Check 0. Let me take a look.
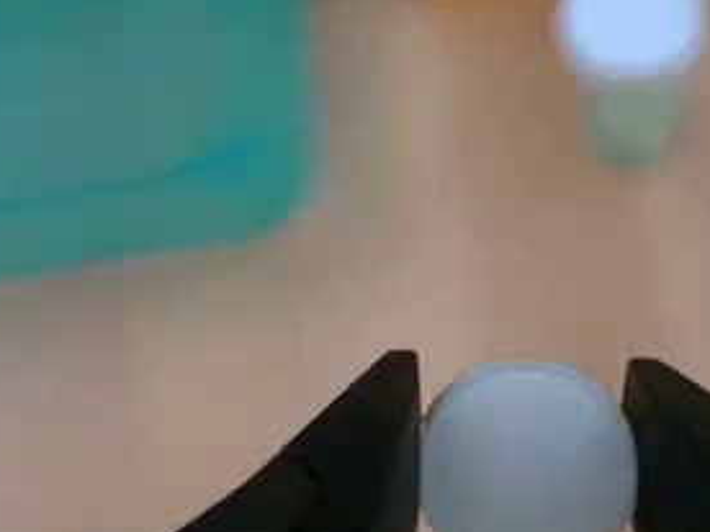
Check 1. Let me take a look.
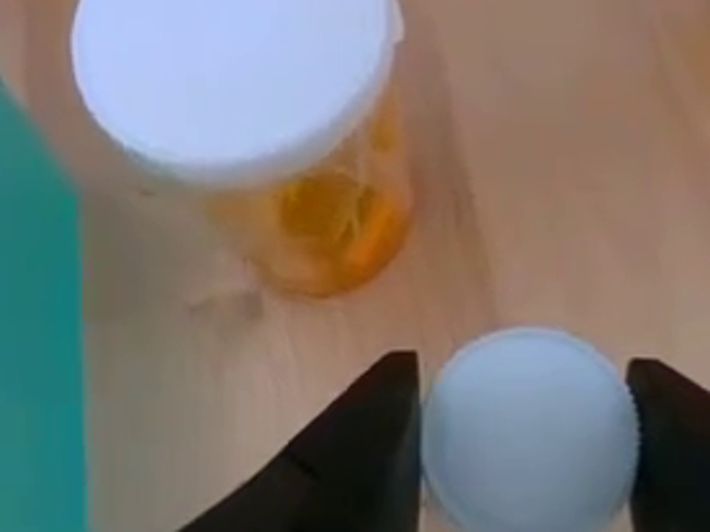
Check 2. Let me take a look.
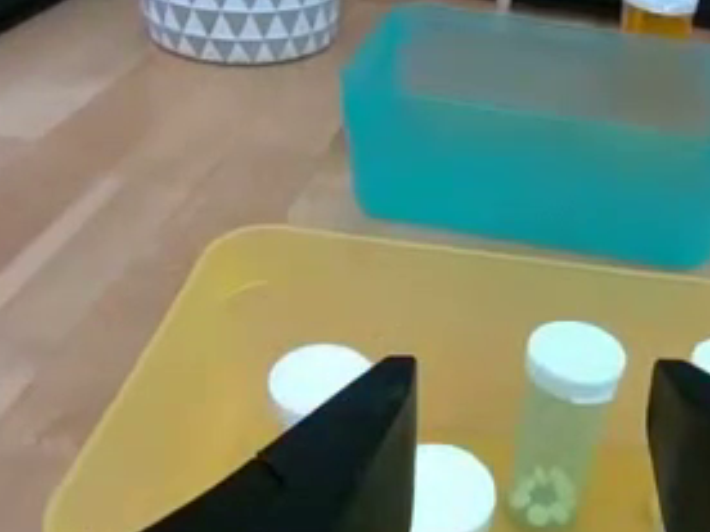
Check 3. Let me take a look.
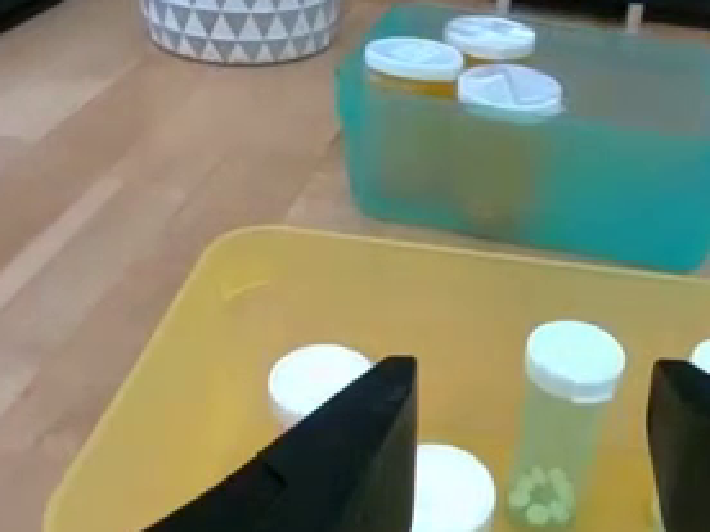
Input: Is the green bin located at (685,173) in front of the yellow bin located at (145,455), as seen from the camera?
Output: no
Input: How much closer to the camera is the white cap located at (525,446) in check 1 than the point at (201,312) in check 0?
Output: 0.151 m
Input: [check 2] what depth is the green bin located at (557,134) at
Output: 0.342 m
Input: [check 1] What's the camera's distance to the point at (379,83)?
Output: 0.115 m
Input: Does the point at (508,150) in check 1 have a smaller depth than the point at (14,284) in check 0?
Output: yes
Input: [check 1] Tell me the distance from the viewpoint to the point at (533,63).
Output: 0.185 m
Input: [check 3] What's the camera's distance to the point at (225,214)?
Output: 0.399 m
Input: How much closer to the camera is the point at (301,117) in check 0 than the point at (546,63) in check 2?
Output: 0.201 m
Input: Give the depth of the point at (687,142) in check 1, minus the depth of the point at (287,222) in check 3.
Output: -0.223 m
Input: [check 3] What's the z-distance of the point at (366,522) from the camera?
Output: 0.075 m
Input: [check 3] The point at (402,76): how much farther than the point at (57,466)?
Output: 0.101 m
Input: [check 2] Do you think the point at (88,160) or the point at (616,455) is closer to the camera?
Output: the point at (616,455)
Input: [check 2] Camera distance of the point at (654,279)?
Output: 0.245 m
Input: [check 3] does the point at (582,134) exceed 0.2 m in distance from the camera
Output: yes
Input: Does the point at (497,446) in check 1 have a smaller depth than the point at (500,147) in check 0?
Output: yes
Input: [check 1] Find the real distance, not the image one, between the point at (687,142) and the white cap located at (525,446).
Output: 0.106 m
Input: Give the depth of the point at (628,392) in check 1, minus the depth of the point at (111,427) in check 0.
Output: -0.150 m
